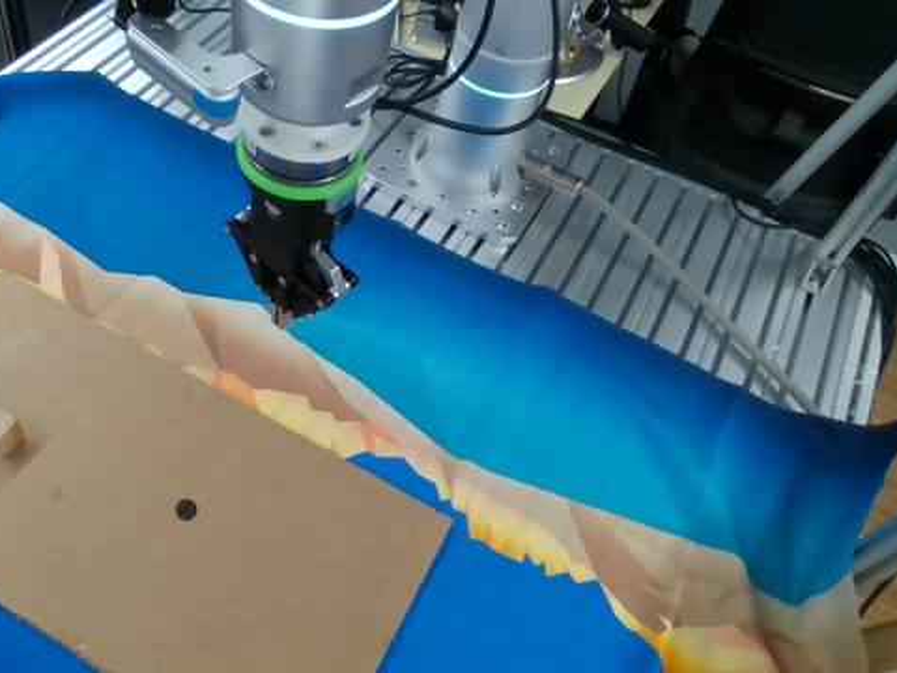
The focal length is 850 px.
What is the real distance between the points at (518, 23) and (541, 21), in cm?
2.5
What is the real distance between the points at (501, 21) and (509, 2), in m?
0.022
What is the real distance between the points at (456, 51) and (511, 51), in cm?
8.4
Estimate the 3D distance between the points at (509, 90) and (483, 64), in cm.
4.6
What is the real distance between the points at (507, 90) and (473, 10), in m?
0.101
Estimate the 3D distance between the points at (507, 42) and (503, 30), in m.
0.014
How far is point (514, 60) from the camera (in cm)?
97.7
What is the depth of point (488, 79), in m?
1.004
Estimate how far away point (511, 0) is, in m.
0.929
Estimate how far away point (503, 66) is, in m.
0.985
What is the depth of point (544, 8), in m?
0.928
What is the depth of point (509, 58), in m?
0.976
